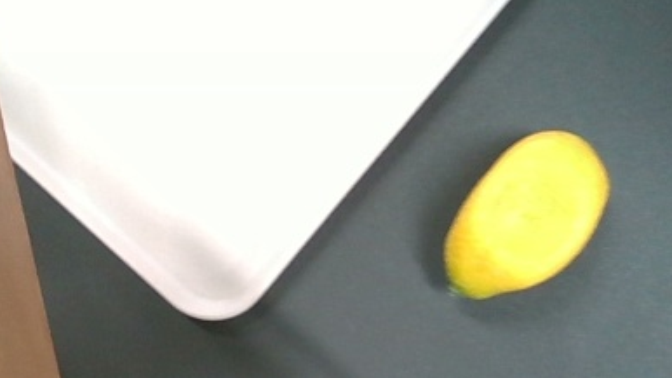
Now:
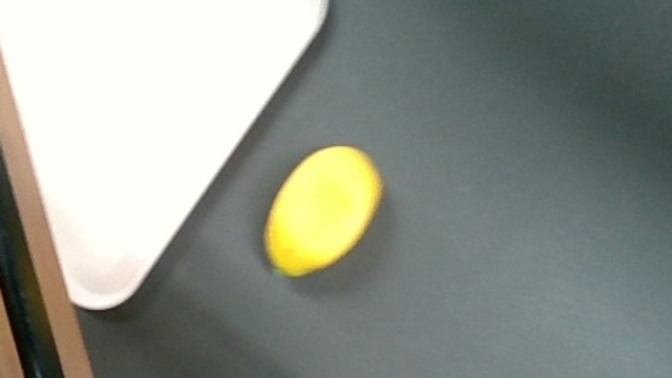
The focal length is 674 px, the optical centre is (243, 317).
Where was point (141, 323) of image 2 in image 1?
[260, 336]
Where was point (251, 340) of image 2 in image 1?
[404, 372]
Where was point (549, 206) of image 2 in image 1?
out of view
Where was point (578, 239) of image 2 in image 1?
out of view
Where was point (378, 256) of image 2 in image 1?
[587, 278]
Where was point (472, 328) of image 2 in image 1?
out of view
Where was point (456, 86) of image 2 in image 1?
out of view
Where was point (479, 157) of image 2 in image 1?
out of view
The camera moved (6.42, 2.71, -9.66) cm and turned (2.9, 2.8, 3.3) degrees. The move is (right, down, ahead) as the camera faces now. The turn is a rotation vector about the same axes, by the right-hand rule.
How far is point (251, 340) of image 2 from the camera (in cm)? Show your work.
Match in image 1: (404, 372)
Lens distortion: small
With the camera's turn undone = (404, 372) rotated by (-2.9, -2.8, -3.3) degrees = (374, 397)
Parallax in x = 374 - 251 = 123 px
Pixels from centre = 374 - 243 = 131 px
Depth = (focal length · move right - pixels from centre · move ahead) / parallax = (674 · 6.42 - 131 · (-9.66)) / 123 = (4327.08 - (-1265.46)) / 123 = 5592.54 / 123 = 45.5 cm
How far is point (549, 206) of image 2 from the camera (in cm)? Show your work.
Match in image 1: out of view, so can't triangulate
Depth by eye ≈ 40.9 cm
